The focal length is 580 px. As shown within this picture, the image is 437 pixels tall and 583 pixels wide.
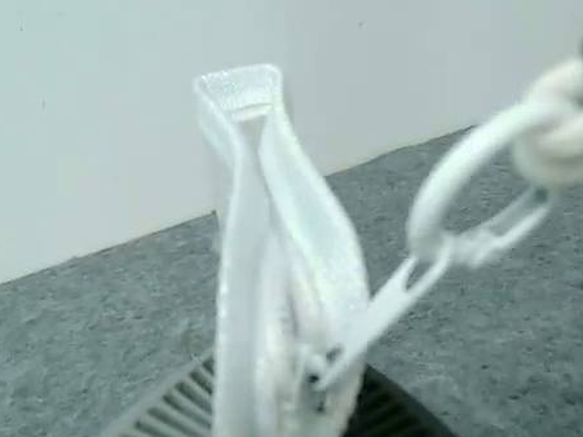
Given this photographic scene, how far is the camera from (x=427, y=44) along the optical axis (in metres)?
0.52

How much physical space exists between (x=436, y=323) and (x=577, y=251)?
103mm

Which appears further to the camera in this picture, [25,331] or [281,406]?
[25,331]

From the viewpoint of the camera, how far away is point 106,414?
0.992 ft

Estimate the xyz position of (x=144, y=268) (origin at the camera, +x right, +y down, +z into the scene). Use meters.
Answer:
(-0.097, 0.033, 0.392)

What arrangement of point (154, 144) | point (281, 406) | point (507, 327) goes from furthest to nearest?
point (154, 144), point (507, 327), point (281, 406)

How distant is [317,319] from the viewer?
0.329 ft

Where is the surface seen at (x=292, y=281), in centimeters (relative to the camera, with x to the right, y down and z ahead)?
(0.0, 1.1, 10.5)

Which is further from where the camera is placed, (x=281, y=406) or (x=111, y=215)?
(x=111, y=215)

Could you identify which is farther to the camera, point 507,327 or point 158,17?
point 158,17

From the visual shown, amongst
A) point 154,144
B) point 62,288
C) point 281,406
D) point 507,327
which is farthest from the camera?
point 154,144

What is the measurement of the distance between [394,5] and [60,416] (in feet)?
1.30

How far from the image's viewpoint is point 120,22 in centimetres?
43.6

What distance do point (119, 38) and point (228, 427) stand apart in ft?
1.33

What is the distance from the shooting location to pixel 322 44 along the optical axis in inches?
19.44

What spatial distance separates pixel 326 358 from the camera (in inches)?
3.82

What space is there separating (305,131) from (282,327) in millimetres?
444

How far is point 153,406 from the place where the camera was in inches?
3.72

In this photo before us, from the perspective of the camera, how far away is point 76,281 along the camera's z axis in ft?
1.29

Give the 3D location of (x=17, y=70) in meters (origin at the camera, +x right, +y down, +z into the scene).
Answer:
(-0.193, -0.104, 0.430)

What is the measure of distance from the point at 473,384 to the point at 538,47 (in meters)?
0.41

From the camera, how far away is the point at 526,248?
1.129 feet

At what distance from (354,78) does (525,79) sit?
19.2 cm
